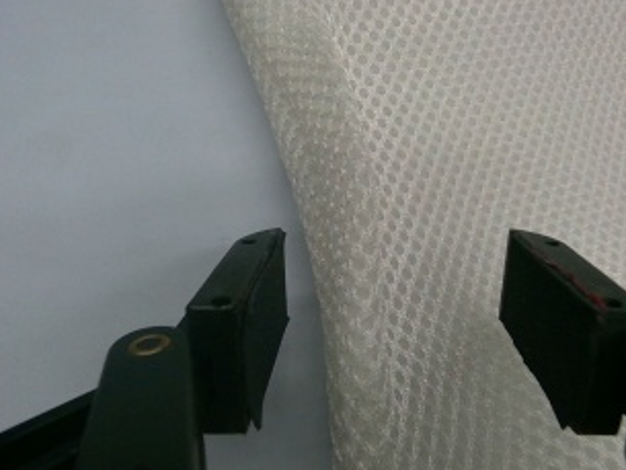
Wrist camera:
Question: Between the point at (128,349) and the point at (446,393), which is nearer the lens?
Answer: The point at (128,349).

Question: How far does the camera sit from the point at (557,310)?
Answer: Around 0.08m.

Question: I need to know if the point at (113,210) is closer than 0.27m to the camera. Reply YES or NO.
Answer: YES.

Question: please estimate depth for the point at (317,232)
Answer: Around 0.11m.

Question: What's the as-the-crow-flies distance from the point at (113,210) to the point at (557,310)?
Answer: Around 0.11m.

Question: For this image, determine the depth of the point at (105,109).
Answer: Around 0.14m.

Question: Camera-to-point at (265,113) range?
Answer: Around 0.14m.

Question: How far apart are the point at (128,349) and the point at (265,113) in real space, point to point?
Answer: Around 0.10m.

